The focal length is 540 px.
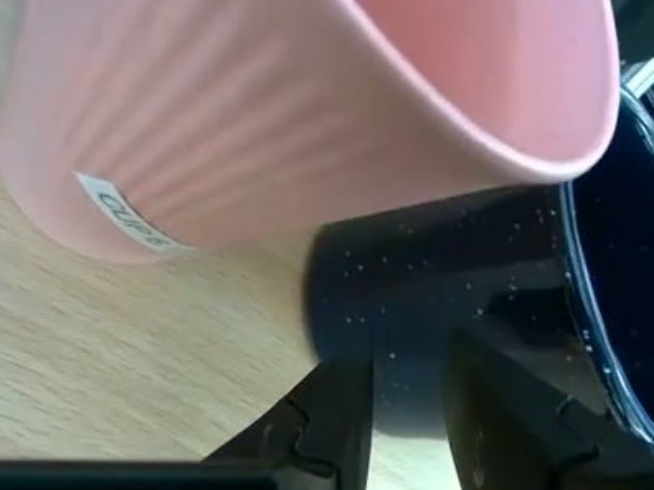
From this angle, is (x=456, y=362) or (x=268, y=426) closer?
(x=268, y=426)

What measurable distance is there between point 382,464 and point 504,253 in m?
0.091

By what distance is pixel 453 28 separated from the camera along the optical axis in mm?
98

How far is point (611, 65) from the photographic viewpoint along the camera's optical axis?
79 millimetres

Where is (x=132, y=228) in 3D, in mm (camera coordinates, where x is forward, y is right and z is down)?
(99, -35, -3)

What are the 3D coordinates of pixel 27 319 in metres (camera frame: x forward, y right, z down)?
(0.115, -0.064, 0.016)

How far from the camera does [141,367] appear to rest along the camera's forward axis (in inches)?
5.05

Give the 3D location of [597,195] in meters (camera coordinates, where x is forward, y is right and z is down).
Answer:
(0.163, 0.084, -0.015)

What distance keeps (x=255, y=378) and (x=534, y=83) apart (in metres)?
0.104

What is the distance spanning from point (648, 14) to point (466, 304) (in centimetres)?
9.1

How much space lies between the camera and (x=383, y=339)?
14.3 centimetres

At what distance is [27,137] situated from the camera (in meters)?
0.096

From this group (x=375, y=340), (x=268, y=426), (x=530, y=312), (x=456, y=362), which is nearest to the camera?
(x=268, y=426)

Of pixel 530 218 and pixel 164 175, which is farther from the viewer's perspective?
pixel 530 218

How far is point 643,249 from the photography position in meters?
0.165

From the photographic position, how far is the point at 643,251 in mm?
165

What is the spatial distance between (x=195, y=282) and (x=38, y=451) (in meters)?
0.052

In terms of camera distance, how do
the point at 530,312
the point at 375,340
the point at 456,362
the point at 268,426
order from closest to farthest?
the point at 268,426 → the point at 456,362 → the point at 530,312 → the point at 375,340

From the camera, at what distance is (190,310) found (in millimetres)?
140

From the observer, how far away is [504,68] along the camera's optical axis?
0.091 m

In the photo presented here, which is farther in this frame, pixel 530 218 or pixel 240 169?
pixel 530 218

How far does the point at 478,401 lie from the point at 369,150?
37 mm

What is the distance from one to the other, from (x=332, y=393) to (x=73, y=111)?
5.5 centimetres
